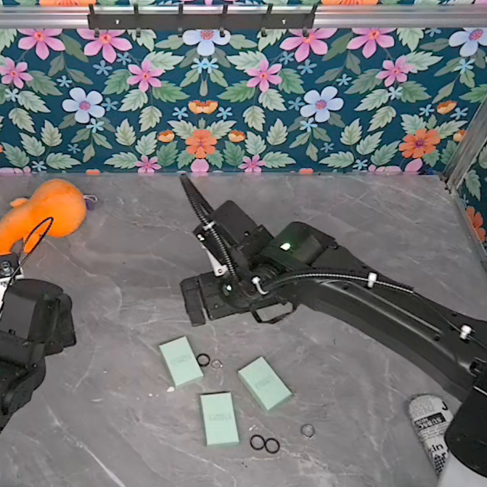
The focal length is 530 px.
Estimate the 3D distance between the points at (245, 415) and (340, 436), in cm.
15.6
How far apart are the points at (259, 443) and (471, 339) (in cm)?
47.0
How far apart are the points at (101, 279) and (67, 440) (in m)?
0.321
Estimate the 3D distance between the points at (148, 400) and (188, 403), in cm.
6.8
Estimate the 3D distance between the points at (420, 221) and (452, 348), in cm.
74.1
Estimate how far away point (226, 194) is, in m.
1.206
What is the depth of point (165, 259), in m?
1.094
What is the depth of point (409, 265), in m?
1.077
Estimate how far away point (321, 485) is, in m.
0.818
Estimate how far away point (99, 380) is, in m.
0.926
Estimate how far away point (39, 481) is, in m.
0.823
